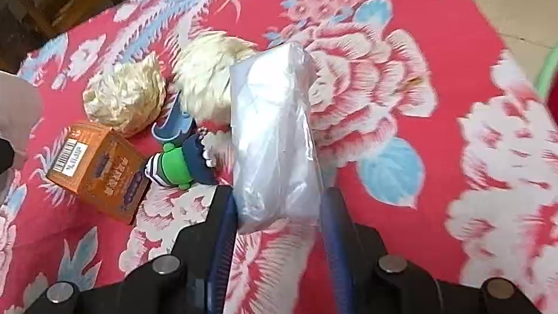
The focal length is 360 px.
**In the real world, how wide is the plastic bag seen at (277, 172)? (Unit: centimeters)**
Around 2.9 centimetres, I'd say.

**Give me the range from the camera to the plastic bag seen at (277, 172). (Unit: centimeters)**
The camera is 12.0 centimetres from the plastic bag seen at (277, 172).

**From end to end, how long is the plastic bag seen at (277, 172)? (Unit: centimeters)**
It's 6.3 centimetres long.

